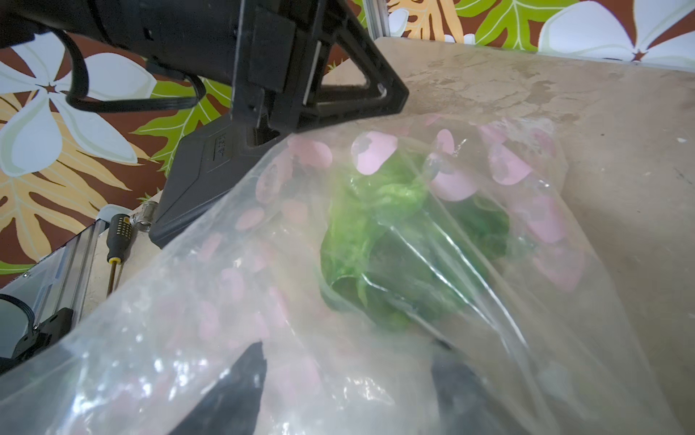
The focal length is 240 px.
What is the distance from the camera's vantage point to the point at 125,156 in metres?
0.463

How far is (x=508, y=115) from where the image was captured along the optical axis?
290 millimetres

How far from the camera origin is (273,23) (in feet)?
0.335

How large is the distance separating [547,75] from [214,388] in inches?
17.15

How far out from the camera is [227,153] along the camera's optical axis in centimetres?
32.7

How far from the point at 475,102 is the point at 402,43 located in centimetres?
27.1

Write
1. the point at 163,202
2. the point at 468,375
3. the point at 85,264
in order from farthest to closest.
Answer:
the point at 85,264 > the point at 163,202 > the point at 468,375

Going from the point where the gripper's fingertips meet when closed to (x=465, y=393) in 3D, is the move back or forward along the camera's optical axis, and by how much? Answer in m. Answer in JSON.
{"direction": "back", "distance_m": 0.026}

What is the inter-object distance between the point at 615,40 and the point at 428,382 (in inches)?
17.54

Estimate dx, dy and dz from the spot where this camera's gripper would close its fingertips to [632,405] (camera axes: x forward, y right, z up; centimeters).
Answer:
(3.8, 15.7, -4.6)

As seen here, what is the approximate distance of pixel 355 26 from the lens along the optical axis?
0.121 metres

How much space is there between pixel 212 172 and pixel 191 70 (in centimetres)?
21.0

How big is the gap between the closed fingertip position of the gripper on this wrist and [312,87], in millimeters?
123

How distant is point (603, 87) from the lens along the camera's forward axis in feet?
0.882

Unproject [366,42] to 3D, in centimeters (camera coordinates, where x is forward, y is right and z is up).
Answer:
(13.1, 1.1, 8.7)

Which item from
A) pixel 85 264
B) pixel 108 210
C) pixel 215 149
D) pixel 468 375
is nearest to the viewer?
pixel 468 375

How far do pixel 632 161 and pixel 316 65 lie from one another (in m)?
0.279

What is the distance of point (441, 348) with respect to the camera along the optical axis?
99 millimetres

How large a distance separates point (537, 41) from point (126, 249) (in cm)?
71.5

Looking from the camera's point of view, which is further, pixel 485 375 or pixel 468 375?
pixel 485 375

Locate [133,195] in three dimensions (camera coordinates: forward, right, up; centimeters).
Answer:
(50.2, -43.9, 4.2)

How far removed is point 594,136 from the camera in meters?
0.237

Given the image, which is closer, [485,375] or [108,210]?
[485,375]

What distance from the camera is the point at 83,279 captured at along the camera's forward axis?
38.5 cm

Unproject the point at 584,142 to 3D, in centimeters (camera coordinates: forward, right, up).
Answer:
(23.7, 23.3, 6.8)

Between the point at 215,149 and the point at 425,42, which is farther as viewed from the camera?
the point at 425,42

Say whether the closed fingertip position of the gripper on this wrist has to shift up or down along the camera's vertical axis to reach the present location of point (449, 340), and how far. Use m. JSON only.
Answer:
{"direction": "down", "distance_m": 0.028}
